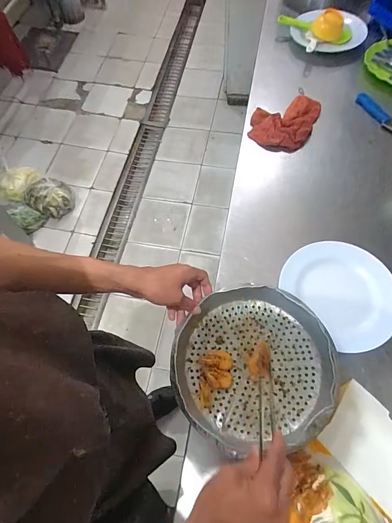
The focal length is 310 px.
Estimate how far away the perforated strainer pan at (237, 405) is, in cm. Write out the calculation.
Edge pixels: (244, 286), (244, 457)
Real size: about 27.3 cm
Apparent size = 457 - 286 = 171 px
Depth = focal length * real size / apparent size = 310 * 27.3 / 171 = 49.5 cm
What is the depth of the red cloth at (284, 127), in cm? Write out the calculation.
Edge pixels: (250, 118), (318, 118)
Real size: about 18.0 cm
Apparent size = 318 - 250 = 68 px
Depth = focal length * real size / apparent size = 310 * 18.0 / 68 = 82.1 cm
